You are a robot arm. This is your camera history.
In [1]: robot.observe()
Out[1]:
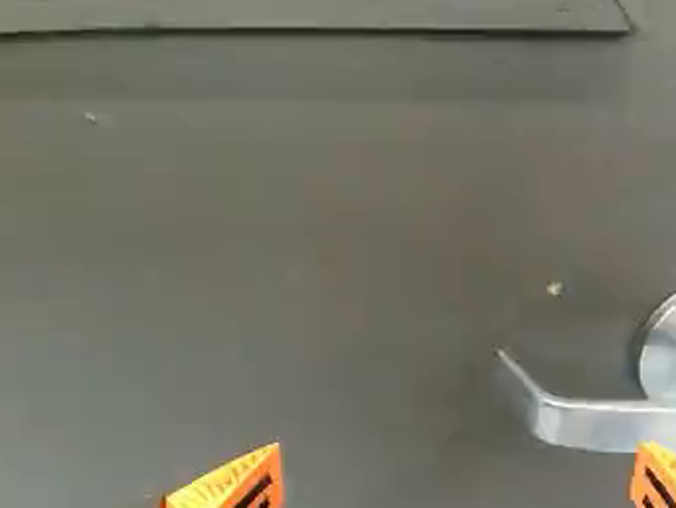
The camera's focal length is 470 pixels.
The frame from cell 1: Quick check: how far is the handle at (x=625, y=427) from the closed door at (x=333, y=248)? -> about 16.8 centimetres
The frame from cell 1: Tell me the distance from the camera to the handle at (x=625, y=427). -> about 16.8 centimetres
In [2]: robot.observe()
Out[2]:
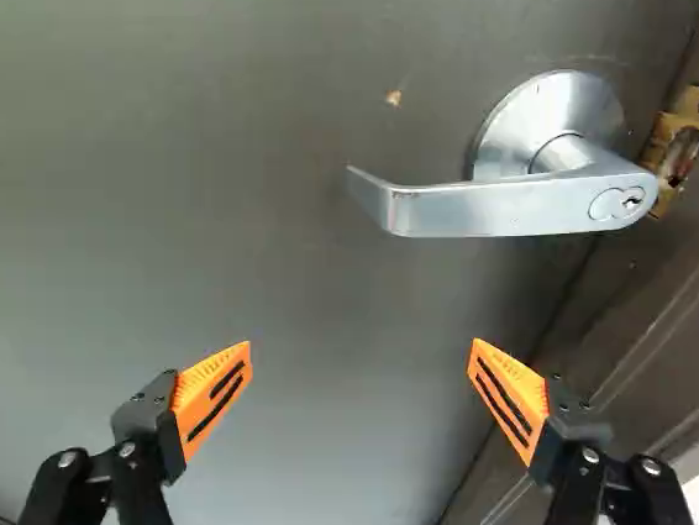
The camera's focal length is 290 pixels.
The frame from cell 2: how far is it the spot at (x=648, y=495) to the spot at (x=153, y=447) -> about 16.8 centimetres
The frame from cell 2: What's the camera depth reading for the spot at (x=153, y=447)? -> about 10.5 centimetres
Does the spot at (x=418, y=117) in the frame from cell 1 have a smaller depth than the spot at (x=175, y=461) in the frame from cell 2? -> no
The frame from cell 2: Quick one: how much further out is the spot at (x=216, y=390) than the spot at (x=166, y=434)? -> about 3.5 centimetres
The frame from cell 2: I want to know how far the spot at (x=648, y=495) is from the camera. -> about 8.2 centimetres
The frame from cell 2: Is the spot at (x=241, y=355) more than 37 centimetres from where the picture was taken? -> no
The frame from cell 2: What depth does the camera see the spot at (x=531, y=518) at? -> about 29.5 centimetres
